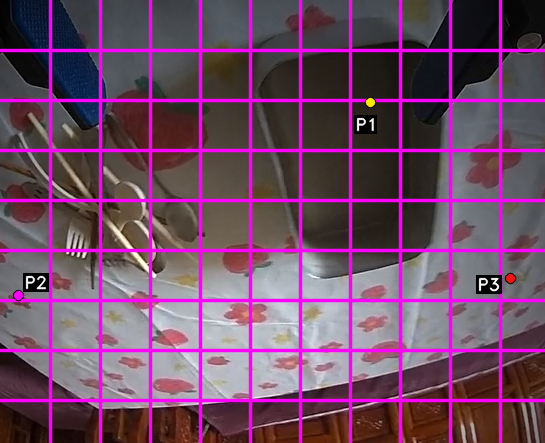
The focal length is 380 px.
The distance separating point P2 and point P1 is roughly 47.7 cm.
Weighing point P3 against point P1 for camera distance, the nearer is point P1.
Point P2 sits 41.4 cm from the camera.
